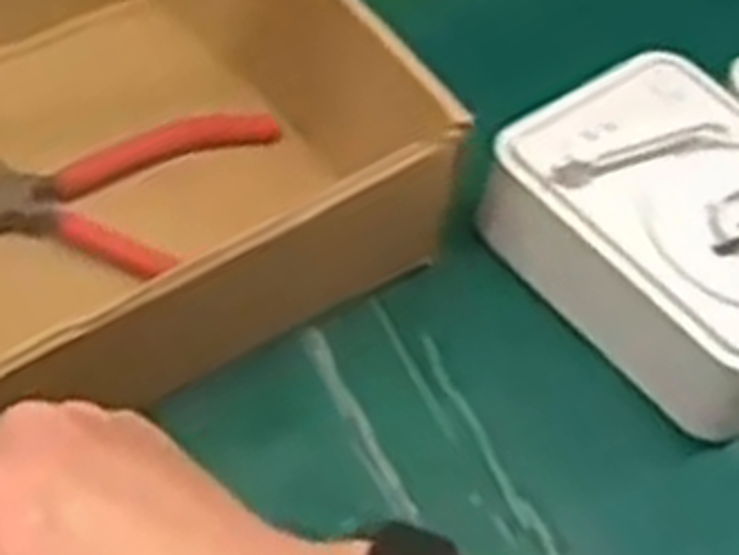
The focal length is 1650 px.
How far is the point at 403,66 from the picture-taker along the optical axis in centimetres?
56.2

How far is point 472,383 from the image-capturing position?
0.571 metres

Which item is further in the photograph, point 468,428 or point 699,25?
point 699,25

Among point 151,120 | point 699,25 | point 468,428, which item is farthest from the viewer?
point 699,25

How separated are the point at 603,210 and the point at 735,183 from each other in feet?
0.174

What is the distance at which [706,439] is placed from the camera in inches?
22.17

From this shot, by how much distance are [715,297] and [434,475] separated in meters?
0.109

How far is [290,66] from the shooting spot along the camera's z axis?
616 mm

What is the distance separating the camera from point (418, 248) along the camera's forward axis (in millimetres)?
567

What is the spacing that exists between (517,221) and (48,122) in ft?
0.575

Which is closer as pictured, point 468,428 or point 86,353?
point 86,353

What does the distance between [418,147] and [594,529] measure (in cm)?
13.5

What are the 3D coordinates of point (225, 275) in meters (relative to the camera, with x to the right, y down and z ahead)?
(-0.045, -0.001, 0.518)

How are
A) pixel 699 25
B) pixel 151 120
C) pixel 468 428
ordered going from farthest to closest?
1. pixel 699 25
2. pixel 151 120
3. pixel 468 428

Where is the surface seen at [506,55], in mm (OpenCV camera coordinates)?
(86, -139, 1039)

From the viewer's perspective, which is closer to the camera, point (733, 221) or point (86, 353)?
point (86, 353)

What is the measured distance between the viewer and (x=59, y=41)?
24.02 inches

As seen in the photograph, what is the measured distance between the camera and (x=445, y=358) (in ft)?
1.890

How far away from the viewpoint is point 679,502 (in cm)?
55.1

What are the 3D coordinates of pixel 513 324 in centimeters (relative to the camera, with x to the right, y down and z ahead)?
(5.1, 1.7, 59.2)

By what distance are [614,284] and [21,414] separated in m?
0.229

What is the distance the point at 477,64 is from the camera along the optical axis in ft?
3.410

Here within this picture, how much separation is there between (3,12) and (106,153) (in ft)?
0.223
